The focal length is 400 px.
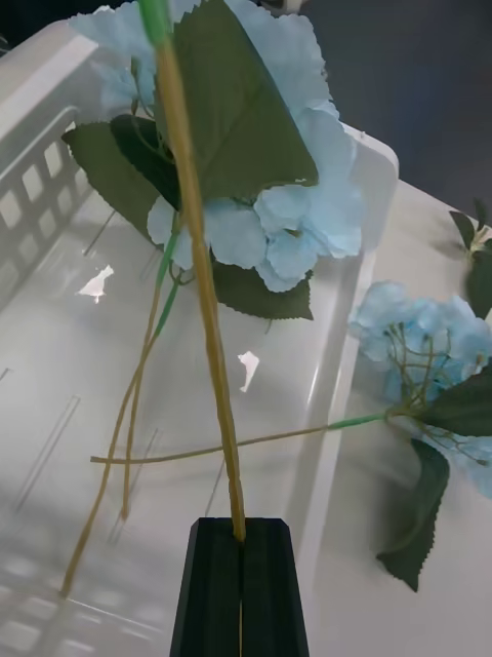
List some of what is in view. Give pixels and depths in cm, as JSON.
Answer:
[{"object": "blue flower", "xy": [292, 72], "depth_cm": 18.6}]

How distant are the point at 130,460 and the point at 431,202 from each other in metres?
0.439

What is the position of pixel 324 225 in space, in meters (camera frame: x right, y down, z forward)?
(0.046, -0.059, 0.228)

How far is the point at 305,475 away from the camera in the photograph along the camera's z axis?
282 mm

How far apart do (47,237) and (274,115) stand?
0.212 metres

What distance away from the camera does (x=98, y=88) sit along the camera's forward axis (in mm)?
281

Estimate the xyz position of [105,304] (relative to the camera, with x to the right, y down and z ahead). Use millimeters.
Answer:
(-106, -19, 307)

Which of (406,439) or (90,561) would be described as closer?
(90,561)

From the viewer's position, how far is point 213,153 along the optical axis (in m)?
0.197

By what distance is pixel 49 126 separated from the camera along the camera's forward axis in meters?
0.250

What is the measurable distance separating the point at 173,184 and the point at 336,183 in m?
0.091

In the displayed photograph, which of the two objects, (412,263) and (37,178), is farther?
(412,263)

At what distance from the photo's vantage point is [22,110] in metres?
0.235

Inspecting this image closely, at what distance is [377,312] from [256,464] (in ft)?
0.499

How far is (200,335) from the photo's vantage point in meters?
0.318

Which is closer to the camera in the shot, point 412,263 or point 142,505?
point 142,505

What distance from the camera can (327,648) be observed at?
0.254 meters

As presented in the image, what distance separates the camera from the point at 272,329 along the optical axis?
33.9 centimetres
